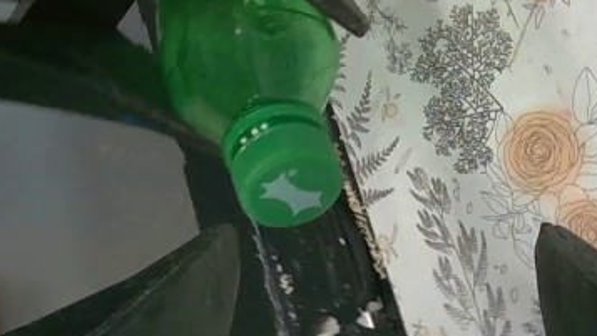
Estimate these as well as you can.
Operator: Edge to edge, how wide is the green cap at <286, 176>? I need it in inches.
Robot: 1.2
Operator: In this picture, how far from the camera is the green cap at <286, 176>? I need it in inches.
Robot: 7.0
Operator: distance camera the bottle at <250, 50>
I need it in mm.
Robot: 202
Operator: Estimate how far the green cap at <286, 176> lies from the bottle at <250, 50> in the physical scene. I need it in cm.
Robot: 4.7
